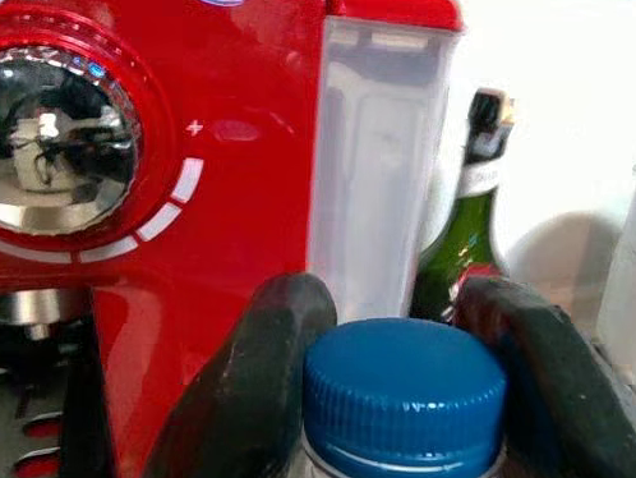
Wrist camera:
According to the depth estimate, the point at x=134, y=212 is 16 centimeters from the camera.
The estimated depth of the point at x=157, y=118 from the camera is 15 centimeters.
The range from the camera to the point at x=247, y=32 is 15 centimeters.
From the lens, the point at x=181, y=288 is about 18 centimeters away.
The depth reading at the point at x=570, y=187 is 48 centimeters.
